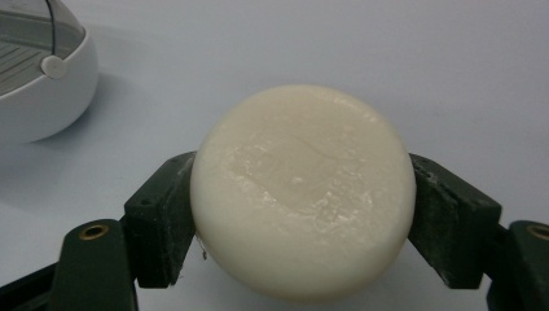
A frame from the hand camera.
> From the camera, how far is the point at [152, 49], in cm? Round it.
20 cm
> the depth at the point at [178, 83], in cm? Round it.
18 cm
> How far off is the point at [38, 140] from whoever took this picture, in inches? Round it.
6 in
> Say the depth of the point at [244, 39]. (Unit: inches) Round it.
8 in
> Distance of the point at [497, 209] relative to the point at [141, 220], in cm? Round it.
8 cm
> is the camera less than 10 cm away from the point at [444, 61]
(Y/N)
N
